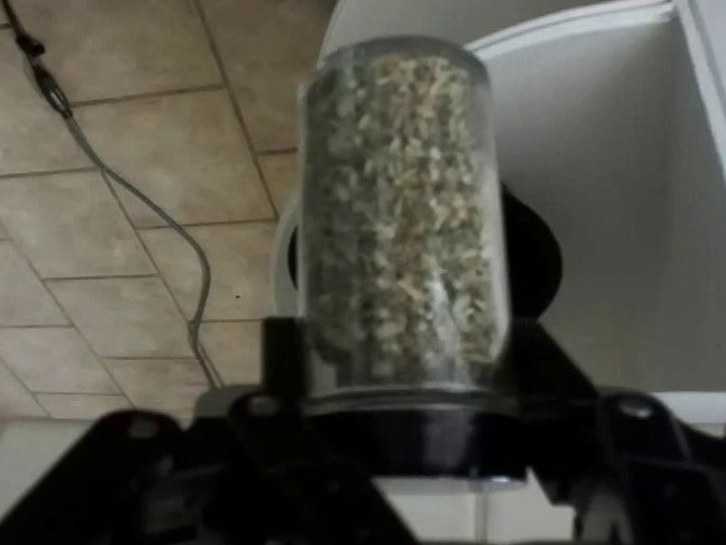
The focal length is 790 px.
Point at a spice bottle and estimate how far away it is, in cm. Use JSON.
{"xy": [402, 227], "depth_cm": 13.9}
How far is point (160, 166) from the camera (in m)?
1.486
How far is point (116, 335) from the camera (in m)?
1.979
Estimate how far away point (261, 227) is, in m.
1.563
